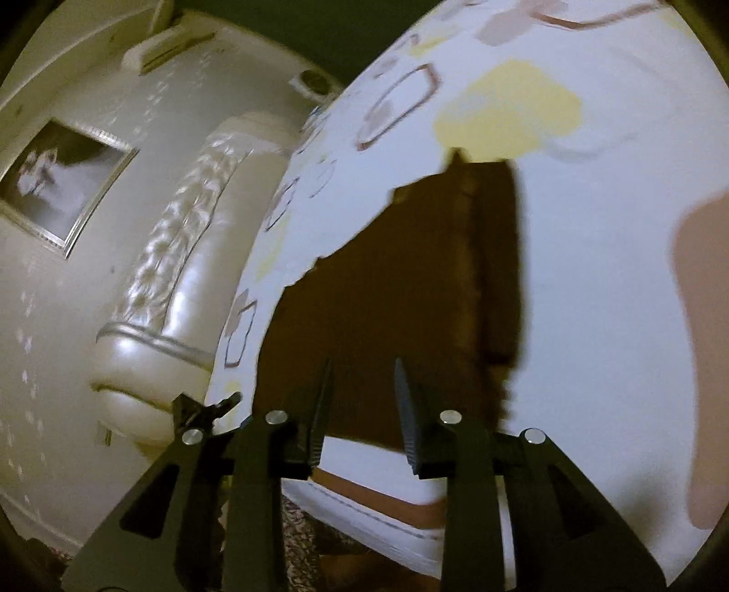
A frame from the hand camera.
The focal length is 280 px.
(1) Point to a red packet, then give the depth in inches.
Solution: This image doesn't seem to have a red packet in it.
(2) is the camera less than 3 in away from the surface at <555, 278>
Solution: no
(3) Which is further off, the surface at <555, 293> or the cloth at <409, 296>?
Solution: The cloth at <409, 296> is deeper.
